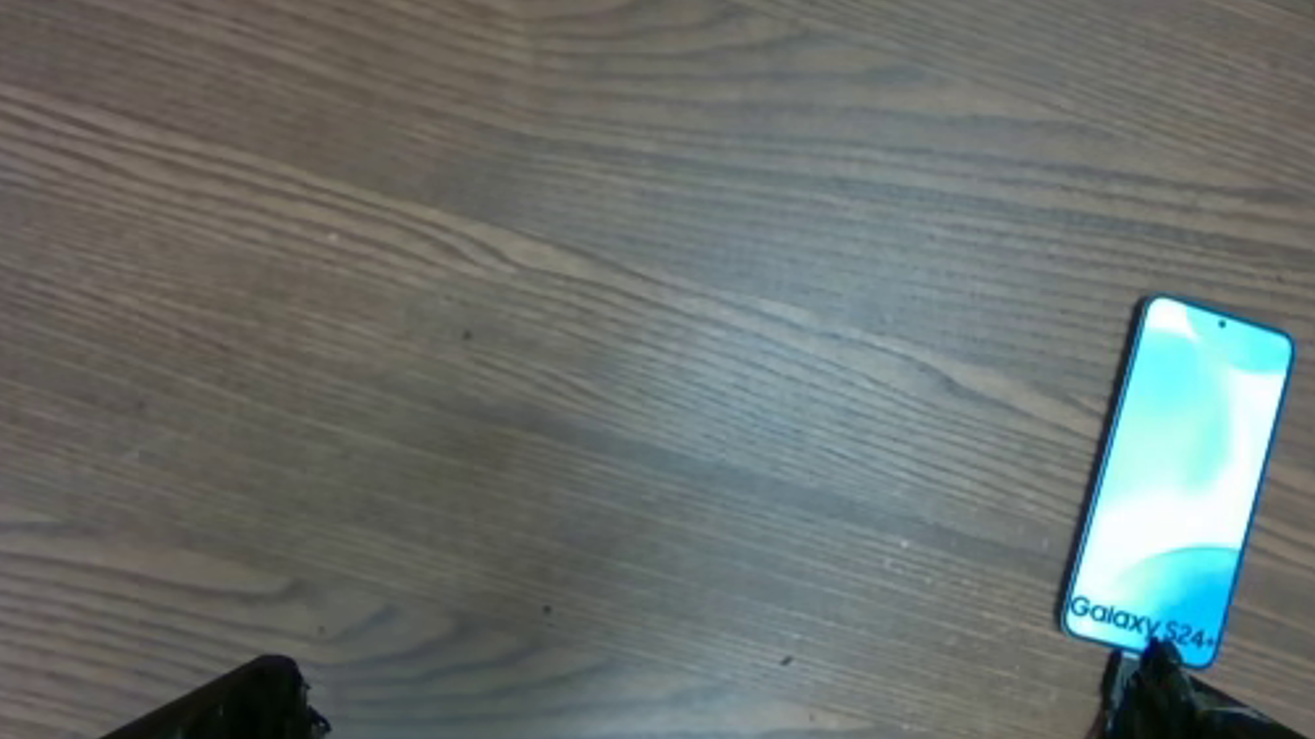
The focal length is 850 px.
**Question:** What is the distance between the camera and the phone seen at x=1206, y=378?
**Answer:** 38.1 cm

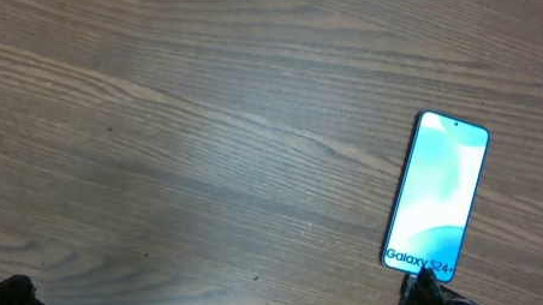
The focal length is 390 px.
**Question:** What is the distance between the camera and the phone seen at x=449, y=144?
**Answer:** 38.0 cm

